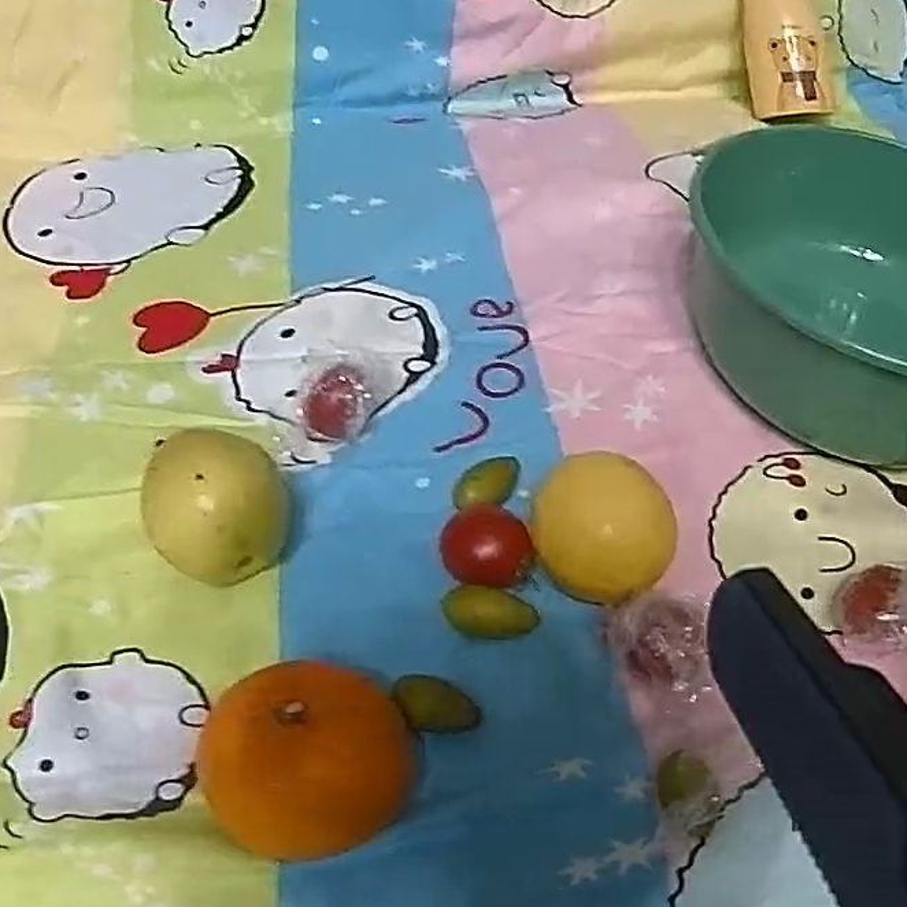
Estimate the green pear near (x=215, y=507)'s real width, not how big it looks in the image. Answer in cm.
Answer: 5.5 cm
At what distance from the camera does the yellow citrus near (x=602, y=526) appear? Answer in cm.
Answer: 27.7 cm
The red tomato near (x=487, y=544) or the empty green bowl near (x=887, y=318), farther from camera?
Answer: the empty green bowl
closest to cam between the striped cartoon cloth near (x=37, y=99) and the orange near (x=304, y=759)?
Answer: the orange
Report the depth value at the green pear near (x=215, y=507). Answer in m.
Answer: 0.288 m
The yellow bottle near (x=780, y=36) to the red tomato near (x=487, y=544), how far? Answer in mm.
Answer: 479 mm
